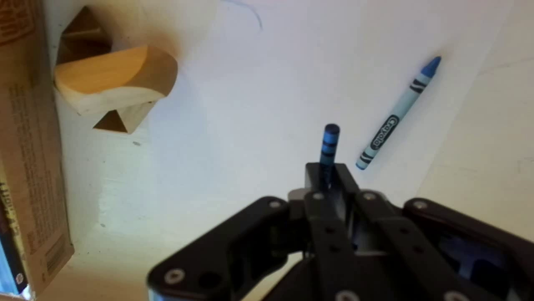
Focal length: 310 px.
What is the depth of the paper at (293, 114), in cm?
21.9
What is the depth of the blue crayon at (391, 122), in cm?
20.4
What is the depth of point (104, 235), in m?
0.298
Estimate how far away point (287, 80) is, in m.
0.205
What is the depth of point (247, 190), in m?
0.258
